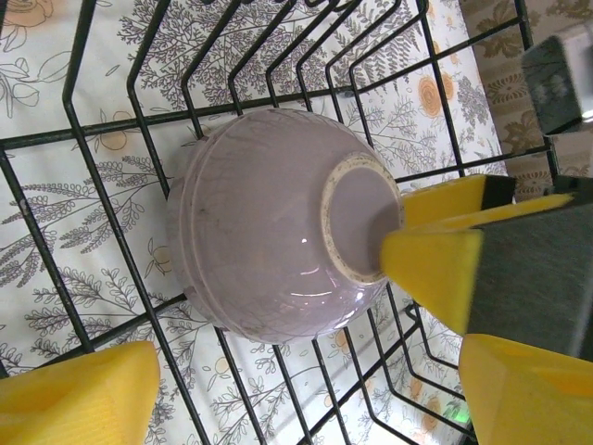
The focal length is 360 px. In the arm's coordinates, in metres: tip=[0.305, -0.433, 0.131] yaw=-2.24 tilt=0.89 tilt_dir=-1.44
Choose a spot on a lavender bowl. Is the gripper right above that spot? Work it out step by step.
Lavender bowl: at (270, 222)
Spot straight below the gripper: (159, 319)
Error right in the picture ≈ 0.009 m
Error up in the picture ≈ 0.039 m
Picture right, in the arm's axes = (cos(yaw), sin(yaw)) = (cos(-2.24), sin(-2.24)) = (-0.620, -0.784)
Picture up, in the arm's axes = (-sin(yaw), cos(yaw)) = (0.784, -0.620)
Move = error right × picture right + error up × picture up = 0.009 × (-0.620, -0.784) + 0.039 × (0.784, -0.620) = (0.025, -0.031) m
Target = tip + move = (0.305, -0.433) + (0.025, -0.031) = (0.330, -0.464) m
Length of the move = √(0.025² + (-0.031)²) = 0.040 m
Lined up (within 0.02 m)? 0.040 ≥ 0.02, so no
